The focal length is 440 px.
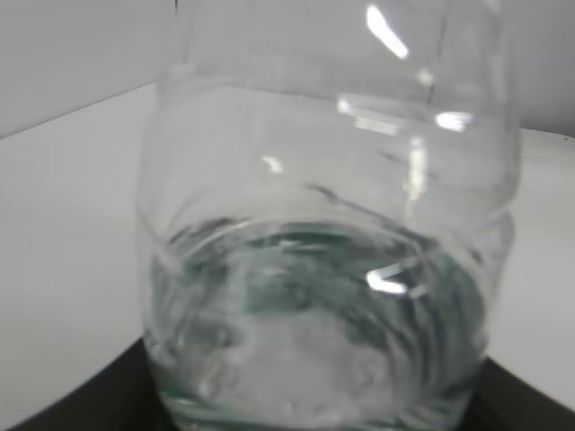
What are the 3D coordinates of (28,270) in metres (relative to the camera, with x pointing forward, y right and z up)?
(0.277, -0.161, -0.043)

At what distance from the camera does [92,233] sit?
12.34 inches

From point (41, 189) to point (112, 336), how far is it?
0.582ft

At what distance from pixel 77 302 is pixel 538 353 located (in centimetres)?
26.1

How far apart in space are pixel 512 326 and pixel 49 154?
39.4 cm

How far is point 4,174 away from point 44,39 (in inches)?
5.91

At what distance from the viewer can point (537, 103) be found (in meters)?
0.539

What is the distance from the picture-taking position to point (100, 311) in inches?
9.94

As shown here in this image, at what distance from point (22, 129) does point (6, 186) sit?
0.100m

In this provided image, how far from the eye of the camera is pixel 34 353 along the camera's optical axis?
0.226 meters

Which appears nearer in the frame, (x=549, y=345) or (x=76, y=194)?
(x=549, y=345)

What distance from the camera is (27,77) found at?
0.426 meters

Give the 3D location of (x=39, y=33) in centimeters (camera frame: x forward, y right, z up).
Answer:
(42.9, -23.9, 16.1)

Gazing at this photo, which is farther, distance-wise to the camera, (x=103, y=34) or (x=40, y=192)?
(x=103, y=34)

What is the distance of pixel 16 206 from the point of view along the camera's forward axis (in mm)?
335

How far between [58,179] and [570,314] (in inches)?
15.33

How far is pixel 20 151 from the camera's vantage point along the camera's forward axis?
16.03 inches

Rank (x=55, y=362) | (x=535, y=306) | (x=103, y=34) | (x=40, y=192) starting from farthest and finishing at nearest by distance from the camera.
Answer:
(x=103, y=34) > (x=40, y=192) > (x=535, y=306) > (x=55, y=362)

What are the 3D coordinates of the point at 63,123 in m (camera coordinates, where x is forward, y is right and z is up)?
(0.463, -0.233, 0.080)

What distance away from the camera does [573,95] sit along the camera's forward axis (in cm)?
52.9

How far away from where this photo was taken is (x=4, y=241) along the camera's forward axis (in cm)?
30.0

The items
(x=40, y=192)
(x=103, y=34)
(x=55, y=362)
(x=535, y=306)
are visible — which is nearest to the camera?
(x=55, y=362)

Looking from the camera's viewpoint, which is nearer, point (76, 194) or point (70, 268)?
point (70, 268)
